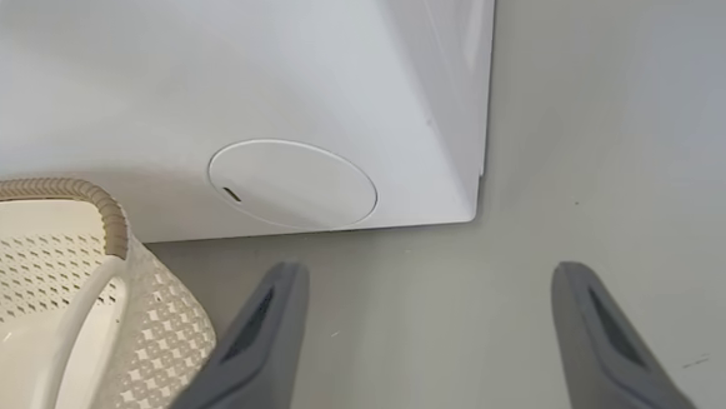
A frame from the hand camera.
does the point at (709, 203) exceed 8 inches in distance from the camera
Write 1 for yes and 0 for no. 1
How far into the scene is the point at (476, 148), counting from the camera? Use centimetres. Approximately 40.7 centimetres.
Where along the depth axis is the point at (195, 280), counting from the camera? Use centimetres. Approximately 49.0 centimetres.
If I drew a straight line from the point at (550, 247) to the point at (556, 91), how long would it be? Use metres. Approximately 0.129 metres.
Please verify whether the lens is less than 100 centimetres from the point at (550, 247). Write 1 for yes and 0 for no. 1
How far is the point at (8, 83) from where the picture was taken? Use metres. Approximately 0.337 metres.
